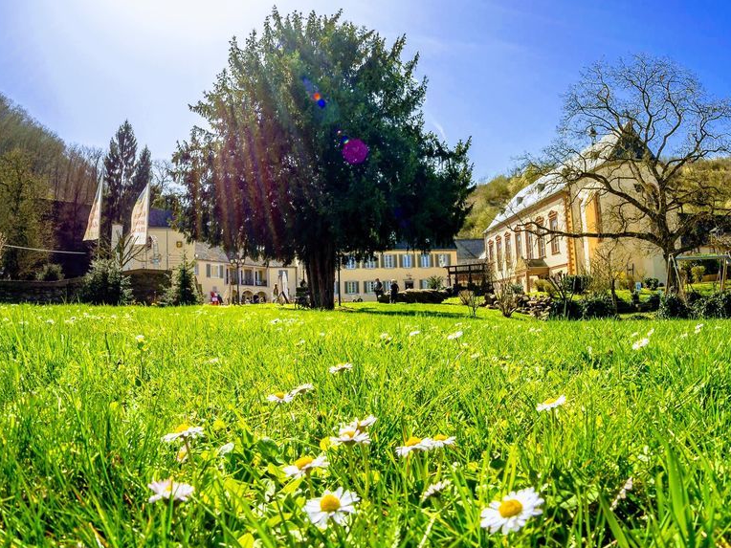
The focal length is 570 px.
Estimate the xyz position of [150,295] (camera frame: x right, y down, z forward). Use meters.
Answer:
(-12.40, 1.27, 32.05)

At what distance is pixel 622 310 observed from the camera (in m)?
19.5

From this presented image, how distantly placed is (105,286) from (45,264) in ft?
85.8

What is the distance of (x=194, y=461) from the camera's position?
1423mm

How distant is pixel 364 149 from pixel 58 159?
6473 cm

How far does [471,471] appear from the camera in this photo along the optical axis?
1328mm

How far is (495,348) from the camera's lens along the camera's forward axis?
142 inches

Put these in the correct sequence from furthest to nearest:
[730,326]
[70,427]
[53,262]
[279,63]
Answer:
[53,262] > [279,63] > [730,326] > [70,427]

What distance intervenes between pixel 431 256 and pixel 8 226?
44.2 metres

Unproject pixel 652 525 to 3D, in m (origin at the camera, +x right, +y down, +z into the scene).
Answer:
(0.47, 0.42, 0.96)

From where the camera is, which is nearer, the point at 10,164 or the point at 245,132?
the point at 245,132

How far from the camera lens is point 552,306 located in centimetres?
1759

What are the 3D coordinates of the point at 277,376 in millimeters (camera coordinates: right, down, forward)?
(-395, 458, 2516)

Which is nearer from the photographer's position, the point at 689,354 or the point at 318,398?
the point at 318,398

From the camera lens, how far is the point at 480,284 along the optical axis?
129 ft

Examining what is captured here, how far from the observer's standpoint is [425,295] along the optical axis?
39.5 metres

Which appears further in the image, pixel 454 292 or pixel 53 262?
pixel 53 262

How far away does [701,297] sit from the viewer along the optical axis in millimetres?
16736

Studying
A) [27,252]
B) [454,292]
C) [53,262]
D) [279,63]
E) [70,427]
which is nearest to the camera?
[70,427]

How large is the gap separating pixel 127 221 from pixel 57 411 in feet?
226

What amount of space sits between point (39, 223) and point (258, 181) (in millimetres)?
42136

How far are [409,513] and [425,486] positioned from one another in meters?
0.17

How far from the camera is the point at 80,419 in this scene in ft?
4.89
